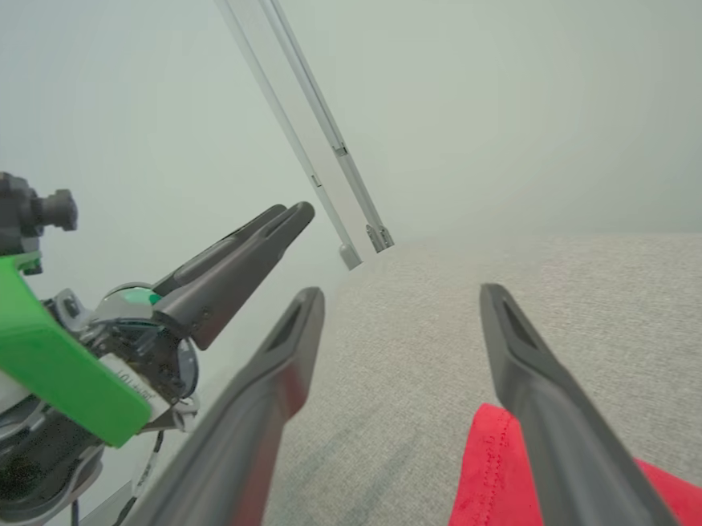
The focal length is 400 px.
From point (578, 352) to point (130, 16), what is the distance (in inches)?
37.12

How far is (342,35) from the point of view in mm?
910

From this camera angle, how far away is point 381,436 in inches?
10.76

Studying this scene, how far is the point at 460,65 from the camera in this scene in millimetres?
718

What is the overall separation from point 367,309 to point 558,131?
0.470 metres

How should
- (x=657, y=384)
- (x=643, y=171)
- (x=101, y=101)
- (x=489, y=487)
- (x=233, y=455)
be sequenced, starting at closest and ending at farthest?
(x=233, y=455)
(x=489, y=487)
(x=657, y=384)
(x=643, y=171)
(x=101, y=101)

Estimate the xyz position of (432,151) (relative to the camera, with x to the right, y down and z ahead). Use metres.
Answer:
(0.186, -0.256, 0.892)

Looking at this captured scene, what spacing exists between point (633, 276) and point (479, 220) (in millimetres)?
618

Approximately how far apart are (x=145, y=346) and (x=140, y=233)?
0.714m

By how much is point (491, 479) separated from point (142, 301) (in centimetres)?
16.6

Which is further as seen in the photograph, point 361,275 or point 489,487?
point 361,275

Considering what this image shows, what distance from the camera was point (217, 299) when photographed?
0.179 meters

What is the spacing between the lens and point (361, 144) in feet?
3.539

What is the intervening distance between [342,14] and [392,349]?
813 mm

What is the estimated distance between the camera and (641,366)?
8.40 inches

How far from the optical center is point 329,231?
110.4 cm

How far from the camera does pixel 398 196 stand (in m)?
1.080

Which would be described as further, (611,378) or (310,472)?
(310,472)

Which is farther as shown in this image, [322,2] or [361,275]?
[322,2]

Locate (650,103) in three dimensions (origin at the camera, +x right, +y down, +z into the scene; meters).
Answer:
(0.419, -0.224, 0.512)

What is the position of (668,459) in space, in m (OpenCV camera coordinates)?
(0.146, 0.091, 0.166)

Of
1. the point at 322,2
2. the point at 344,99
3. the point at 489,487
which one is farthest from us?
the point at 344,99

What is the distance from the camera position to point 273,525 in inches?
10.38
